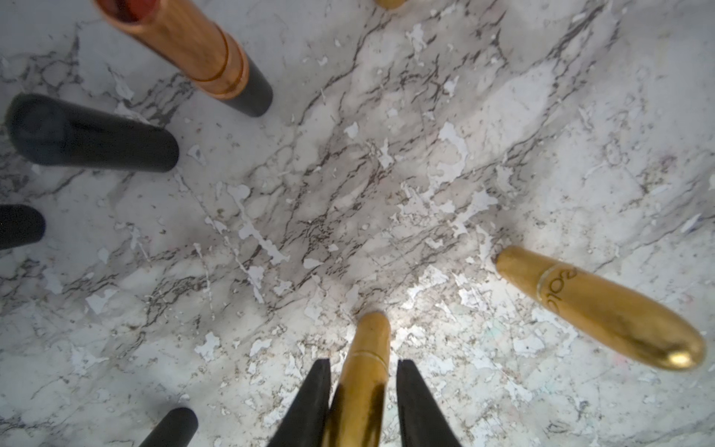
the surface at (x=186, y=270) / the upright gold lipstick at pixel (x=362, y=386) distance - 105 mm
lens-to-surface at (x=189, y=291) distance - 131 mm
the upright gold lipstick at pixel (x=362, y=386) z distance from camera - 84 mm
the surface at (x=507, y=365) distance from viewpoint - 142 mm
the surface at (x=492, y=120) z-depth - 120 mm
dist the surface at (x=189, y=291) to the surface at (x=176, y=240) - 26 mm
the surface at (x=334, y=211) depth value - 126 mm
